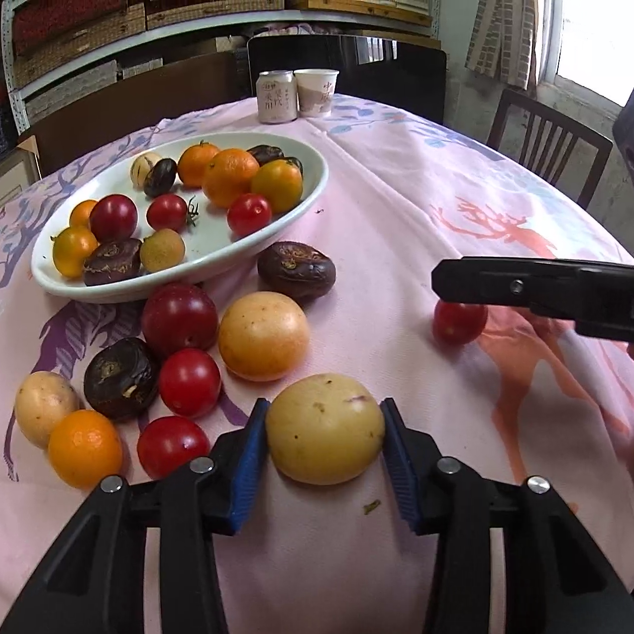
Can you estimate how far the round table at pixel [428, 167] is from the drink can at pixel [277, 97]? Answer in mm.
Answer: About 279 mm, straight-line.
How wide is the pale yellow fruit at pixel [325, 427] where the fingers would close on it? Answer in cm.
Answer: Somewhere near 4.1 cm.
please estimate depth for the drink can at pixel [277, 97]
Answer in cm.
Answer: 37.5 cm, roughly.
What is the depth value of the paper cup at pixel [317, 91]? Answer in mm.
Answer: 385 mm, roughly.
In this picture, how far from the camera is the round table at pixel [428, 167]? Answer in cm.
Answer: About 27.9 cm from the camera.
